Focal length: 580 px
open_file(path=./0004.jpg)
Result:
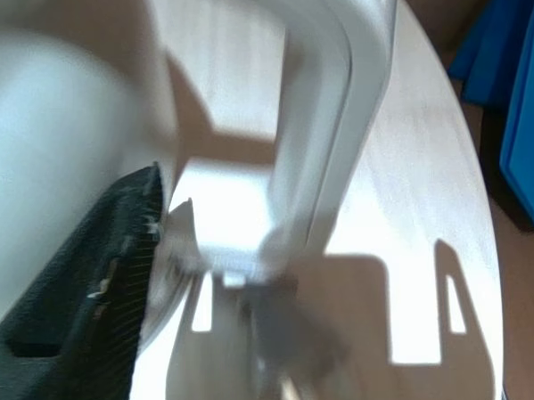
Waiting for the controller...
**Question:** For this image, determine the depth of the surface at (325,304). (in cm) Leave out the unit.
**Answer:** 22.3

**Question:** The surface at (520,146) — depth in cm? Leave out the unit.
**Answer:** 48.9

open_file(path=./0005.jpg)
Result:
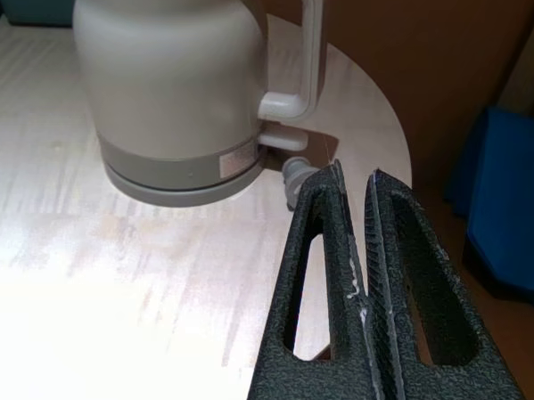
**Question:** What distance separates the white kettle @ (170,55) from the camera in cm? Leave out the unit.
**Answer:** 37.3

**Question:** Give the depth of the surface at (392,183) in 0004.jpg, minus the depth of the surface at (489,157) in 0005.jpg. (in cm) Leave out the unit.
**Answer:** -49.2

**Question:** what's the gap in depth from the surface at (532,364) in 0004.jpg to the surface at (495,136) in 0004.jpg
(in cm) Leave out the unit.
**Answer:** 9.3

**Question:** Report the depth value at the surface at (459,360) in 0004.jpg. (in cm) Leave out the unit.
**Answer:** 21.7

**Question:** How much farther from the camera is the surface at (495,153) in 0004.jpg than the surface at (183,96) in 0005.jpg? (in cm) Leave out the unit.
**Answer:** 20.4

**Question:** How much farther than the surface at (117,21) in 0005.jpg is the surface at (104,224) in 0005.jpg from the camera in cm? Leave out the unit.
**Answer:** 8.0

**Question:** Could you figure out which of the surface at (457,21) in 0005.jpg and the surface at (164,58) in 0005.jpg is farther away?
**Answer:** surface at (457,21) in 0005.jpg

